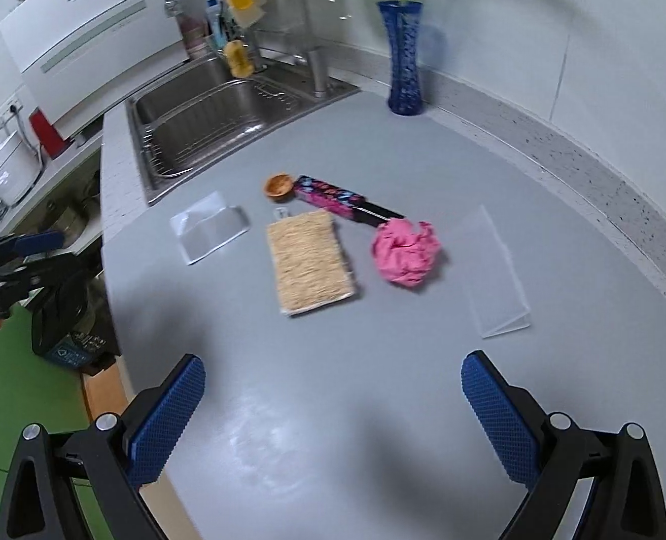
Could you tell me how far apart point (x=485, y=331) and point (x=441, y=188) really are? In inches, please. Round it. 7
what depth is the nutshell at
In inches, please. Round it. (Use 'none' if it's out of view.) 14
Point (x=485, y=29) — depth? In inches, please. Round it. 11
